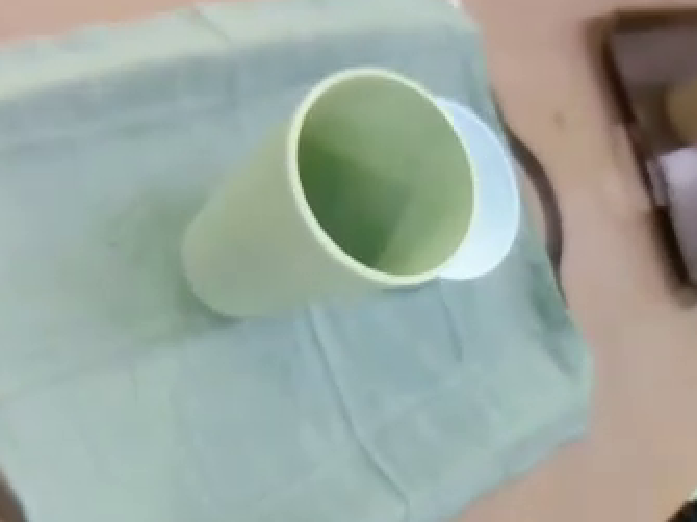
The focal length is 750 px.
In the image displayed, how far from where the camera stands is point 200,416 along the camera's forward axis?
39.4cm

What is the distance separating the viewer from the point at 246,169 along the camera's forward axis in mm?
312

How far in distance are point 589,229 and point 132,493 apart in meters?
0.411

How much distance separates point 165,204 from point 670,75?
1.753 feet

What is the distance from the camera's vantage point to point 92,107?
385mm

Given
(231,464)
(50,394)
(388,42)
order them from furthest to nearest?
(388,42) → (231,464) → (50,394)

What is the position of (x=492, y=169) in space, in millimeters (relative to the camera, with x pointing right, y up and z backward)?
(89, 59, -470)

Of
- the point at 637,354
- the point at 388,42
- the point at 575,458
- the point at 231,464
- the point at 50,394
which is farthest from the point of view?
the point at 637,354

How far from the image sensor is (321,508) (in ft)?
1.342

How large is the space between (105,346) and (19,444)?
0.220 feet

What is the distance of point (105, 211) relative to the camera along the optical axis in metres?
0.391

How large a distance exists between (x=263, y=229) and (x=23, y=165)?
0.154 m

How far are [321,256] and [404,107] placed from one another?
0.270 feet

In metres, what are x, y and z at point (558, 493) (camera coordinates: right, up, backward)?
(0.155, -0.172, -0.526)

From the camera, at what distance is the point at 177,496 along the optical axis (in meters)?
0.376

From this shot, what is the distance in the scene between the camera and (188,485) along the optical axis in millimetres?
380

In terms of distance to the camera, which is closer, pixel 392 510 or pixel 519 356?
pixel 392 510

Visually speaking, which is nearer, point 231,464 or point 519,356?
point 231,464

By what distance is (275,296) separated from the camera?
0.345m

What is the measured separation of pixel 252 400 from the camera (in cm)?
41.2

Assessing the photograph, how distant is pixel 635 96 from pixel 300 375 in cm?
43.0

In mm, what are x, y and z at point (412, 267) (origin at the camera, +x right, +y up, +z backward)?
(26, -2, -308)

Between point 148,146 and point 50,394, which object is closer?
point 50,394
